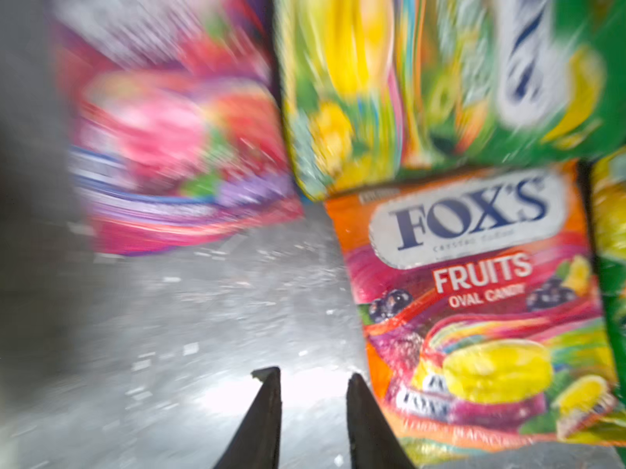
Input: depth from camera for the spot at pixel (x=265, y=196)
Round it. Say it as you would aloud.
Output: five inches
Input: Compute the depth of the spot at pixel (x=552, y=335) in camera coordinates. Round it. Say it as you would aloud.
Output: five inches
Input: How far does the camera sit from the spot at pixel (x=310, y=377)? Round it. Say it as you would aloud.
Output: seven inches
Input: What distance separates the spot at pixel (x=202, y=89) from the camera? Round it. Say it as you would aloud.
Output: five inches
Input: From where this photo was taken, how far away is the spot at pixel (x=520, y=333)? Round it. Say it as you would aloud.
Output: five inches
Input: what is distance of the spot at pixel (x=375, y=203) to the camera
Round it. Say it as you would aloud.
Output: five inches
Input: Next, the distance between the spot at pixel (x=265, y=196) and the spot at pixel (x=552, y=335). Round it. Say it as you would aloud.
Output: six inches
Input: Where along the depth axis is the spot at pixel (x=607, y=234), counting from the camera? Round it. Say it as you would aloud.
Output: five inches
